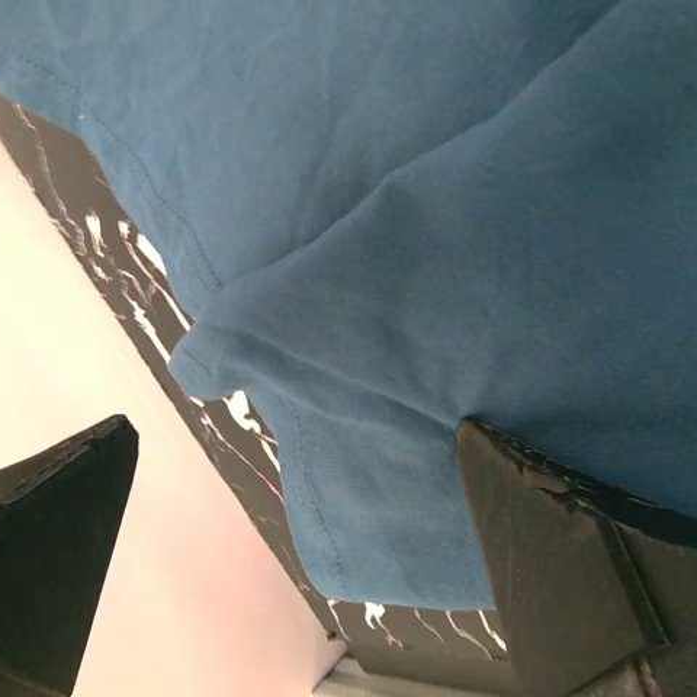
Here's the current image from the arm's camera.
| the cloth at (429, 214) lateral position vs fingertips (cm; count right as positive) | 2.8 |
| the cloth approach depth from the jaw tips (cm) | 1.9 |
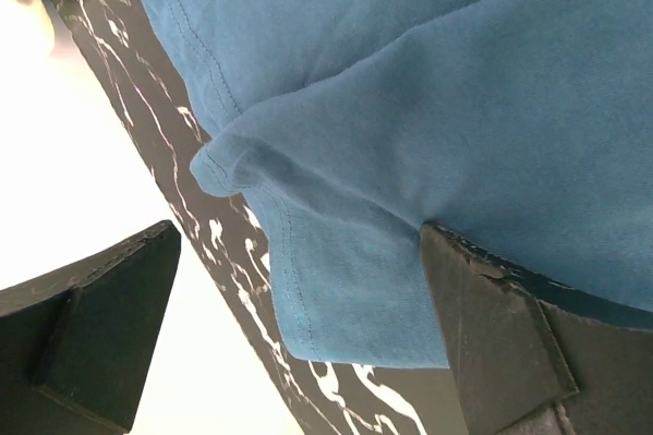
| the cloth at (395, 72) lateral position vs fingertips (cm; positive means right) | 2.7 |
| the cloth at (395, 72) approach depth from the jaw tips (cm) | 1.9 |
